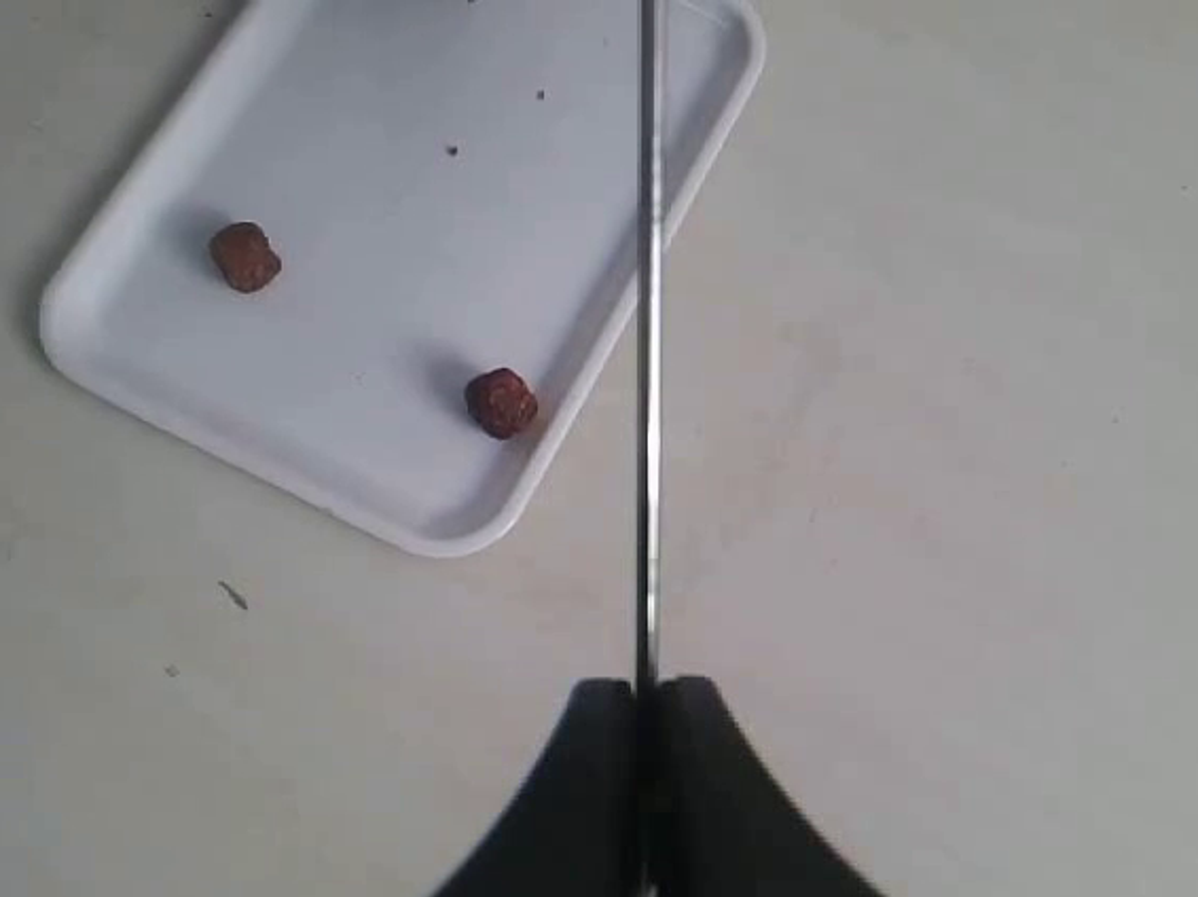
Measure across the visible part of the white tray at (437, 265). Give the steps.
Physical size ≈ 19.4 cm
Edge pixels: (183, 102), (621, 329)
Size in pixels = sqrt((621 - 183)^2 + (329 - 102)^2) = 493 px
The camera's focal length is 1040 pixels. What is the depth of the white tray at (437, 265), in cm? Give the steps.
Distance from the camera = focal length * physical size / size in pixels = 1040 * 19.4 / 493 = 40.9 cm
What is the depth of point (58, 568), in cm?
37.4
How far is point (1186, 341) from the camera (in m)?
0.410
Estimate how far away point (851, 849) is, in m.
0.359
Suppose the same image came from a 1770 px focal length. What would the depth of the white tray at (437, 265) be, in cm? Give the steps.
Distance from the camera = focal length * physical size / size in pixels = 1770 * 19.4 / 493 = 69.7 cm
